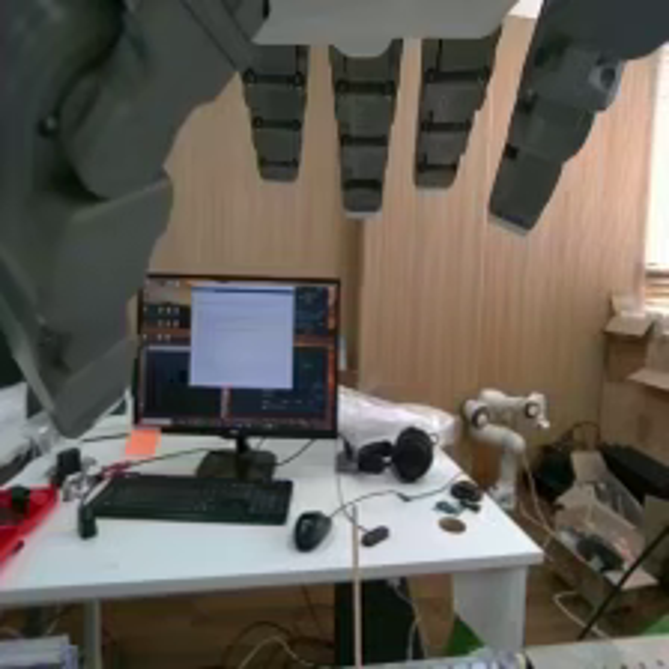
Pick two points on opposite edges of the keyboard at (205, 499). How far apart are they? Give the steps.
Real size ≈ 42.2 cm
Edges: (100, 494), (288, 504)
Size in pixels = √((288 − 100)² + (504 − 494)²) = 188 px
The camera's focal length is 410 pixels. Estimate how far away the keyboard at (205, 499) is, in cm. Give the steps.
Distance from the camera = focal length × real size / size in pixels = 410 × 42.2 / 188 = 92.0 cm
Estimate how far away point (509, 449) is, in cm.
253.6
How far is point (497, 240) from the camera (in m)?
2.780
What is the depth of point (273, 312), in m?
1.083
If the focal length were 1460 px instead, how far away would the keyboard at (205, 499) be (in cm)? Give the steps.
Distance from the camera = focal length × real size / size in pixels = 1460 × 42.2 / 188 = 327.7 cm
